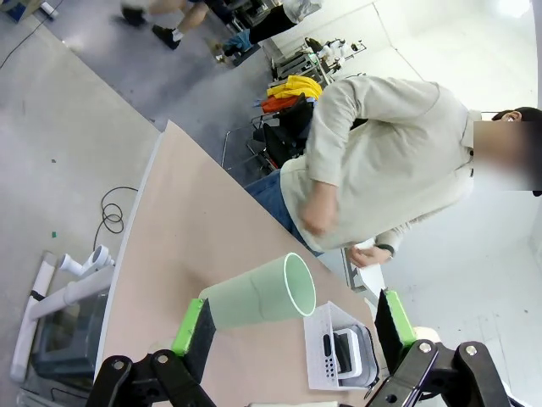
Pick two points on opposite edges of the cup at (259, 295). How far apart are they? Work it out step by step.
True size ≈ 7.5 cm
Edge pixels: (249, 270), (270, 321)
Apparent size = √((270 - 249)² + (321 - 270)²) = 55 px
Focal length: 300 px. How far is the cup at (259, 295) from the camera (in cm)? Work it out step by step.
Depth = focal length × true size / apparent size = 300 × 7.5 / 55 = 40.9 cm
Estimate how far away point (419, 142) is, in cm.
70.1
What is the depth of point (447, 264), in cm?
339.4
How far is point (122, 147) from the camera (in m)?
1.506
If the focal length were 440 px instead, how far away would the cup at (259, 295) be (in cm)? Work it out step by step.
Depth = focal length × true size / apparent size = 440 × 7.5 / 55 = 60.0 cm
